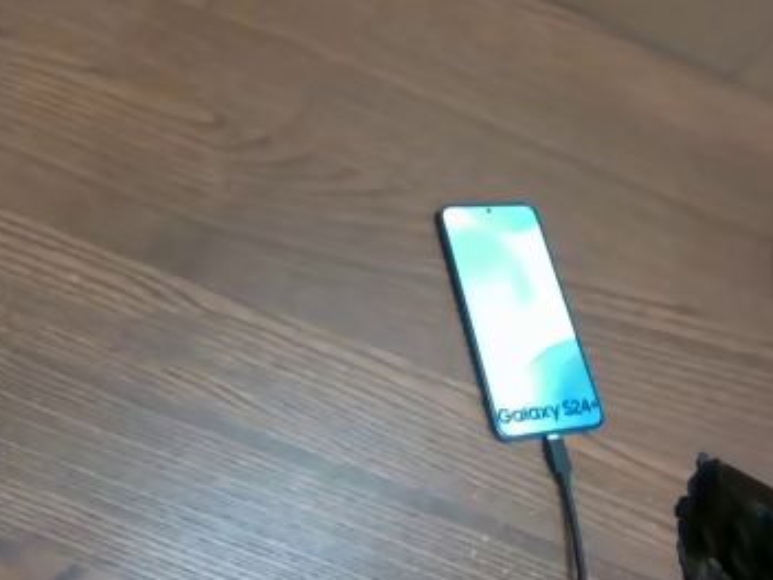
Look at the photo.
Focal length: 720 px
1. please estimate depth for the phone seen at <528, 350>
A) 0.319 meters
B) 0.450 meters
B
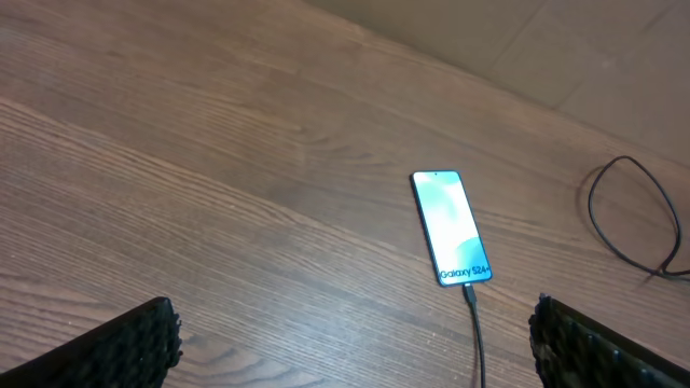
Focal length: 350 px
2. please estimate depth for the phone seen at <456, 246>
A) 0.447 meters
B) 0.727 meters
A
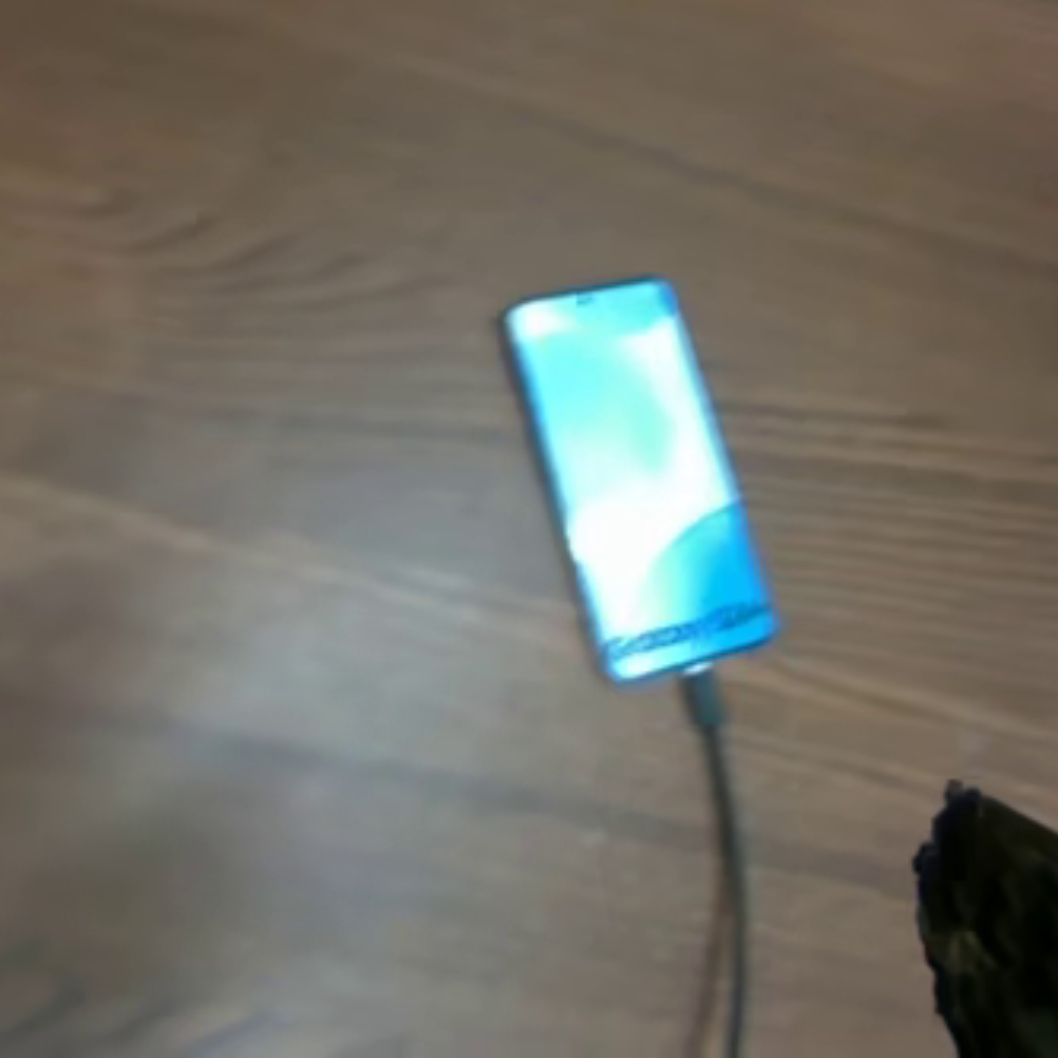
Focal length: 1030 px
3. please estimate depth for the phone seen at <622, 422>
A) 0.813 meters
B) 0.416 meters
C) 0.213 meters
B
